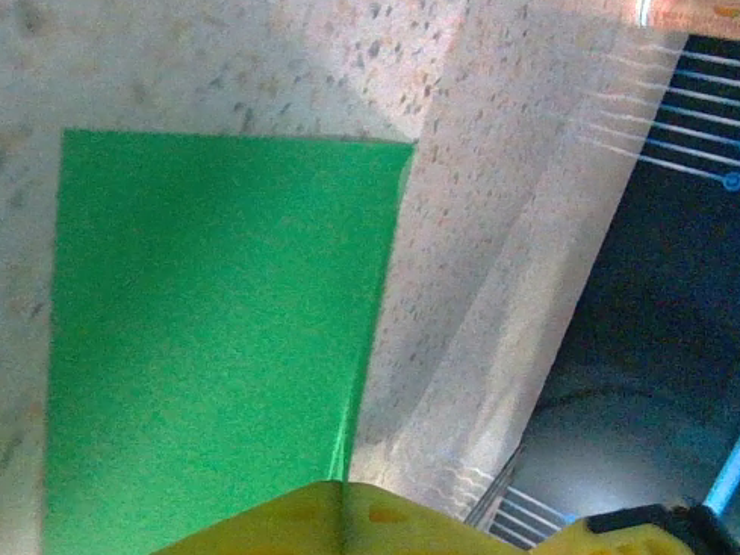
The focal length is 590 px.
At what distance from the camera does point x=722, y=431 appear in m? Tell me briefly.

Approximately 0.648 metres.

Between point x=534, y=336 and point x=133, y=350, what's closest to the camera? Tell me briefly.

Point x=133, y=350.

Does point x=76, y=20 appear closer to the camera than point x=578, y=398 in this picture?

yes

Camera-to-point x=339, y=375 range in m? Tell me briefly.

Close to 0.151 metres.

